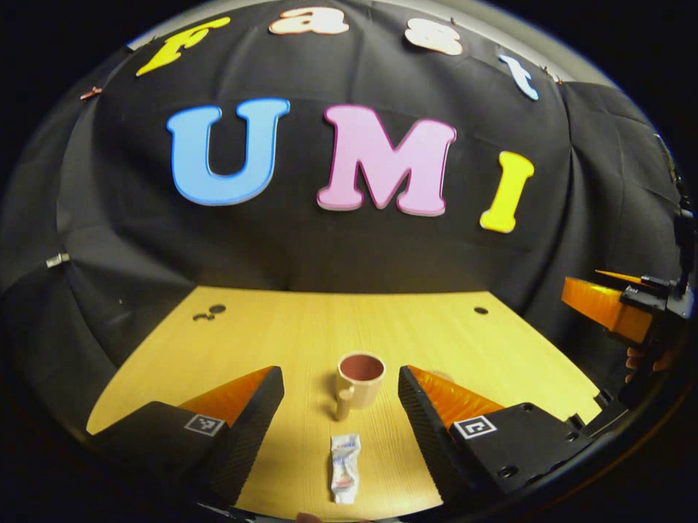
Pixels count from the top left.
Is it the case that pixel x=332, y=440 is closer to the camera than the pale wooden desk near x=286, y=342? Yes.
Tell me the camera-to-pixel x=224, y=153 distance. Roughly 0.456 m.
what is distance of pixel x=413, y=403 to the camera Roughly 0.103 m.
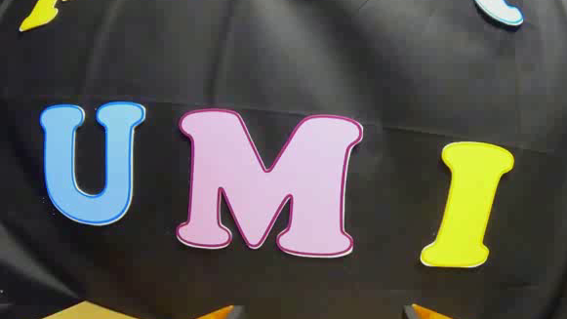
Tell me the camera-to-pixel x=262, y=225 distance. Roughly 0.606 m.
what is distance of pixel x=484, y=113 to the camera Roughly 0.544 m.
